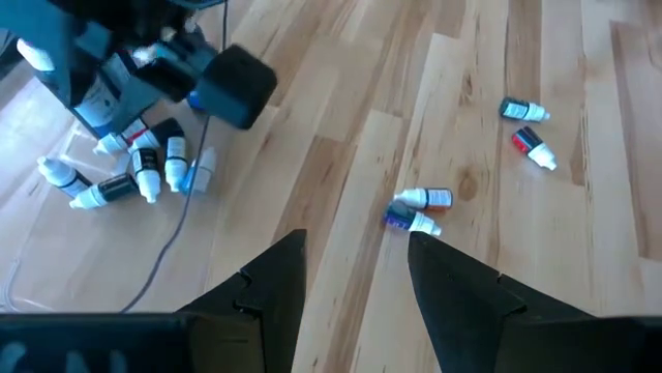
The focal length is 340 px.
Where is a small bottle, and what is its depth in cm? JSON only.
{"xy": [528, 141], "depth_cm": 32.7}
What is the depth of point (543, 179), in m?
0.325
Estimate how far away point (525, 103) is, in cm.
34.4
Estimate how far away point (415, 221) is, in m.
0.280
